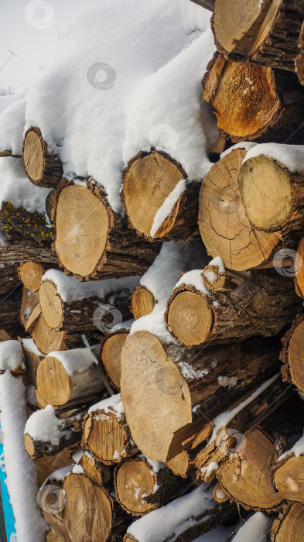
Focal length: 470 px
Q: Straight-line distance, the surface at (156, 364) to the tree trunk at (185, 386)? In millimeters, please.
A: roughly 91 mm
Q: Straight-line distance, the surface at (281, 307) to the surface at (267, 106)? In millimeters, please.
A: roughly 482 mm
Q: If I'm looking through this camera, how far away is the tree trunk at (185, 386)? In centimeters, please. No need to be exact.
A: roughly 108 cm
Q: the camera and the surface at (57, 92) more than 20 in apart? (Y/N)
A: Y
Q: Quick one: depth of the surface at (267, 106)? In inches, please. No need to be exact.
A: roughly 39 in
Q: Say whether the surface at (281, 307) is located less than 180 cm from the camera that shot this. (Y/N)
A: Y
